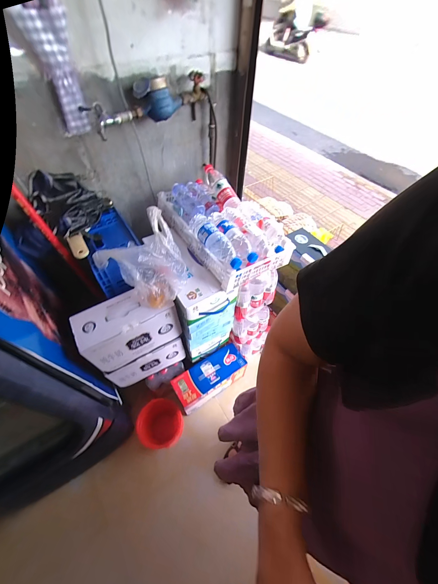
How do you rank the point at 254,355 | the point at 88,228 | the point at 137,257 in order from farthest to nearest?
the point at 254,355
the point at 88,228
the point at 137,257

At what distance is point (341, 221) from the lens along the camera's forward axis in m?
2.522

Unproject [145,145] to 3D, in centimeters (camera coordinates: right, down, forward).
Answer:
(-25.2, -50.2, 83.1)

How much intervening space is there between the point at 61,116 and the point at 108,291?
1.611 feet

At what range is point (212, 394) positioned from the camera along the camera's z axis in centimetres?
114.8

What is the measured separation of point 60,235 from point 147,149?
417mm

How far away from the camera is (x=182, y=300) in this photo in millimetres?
711

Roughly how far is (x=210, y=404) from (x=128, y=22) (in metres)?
1.353

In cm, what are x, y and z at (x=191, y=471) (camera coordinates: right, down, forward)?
(-10.8, 71.4, 96.4)

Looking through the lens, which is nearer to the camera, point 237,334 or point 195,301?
point 195,301

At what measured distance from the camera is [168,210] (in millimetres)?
855

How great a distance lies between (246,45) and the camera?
719 mm

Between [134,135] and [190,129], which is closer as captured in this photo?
[134,135]

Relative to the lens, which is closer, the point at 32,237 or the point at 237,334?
the point at 32,237

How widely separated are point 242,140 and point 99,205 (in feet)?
2.009

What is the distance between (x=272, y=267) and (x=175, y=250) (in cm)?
33.6

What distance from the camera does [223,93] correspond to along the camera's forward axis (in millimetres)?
833

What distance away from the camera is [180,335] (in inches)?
35.04

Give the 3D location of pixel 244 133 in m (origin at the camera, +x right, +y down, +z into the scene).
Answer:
(0.100, -0.624, 0.955)

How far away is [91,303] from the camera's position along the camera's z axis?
3.285 ft

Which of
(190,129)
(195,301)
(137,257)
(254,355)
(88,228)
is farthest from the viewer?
(254,355)

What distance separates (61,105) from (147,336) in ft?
2.223

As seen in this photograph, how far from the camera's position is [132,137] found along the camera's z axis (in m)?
0.775
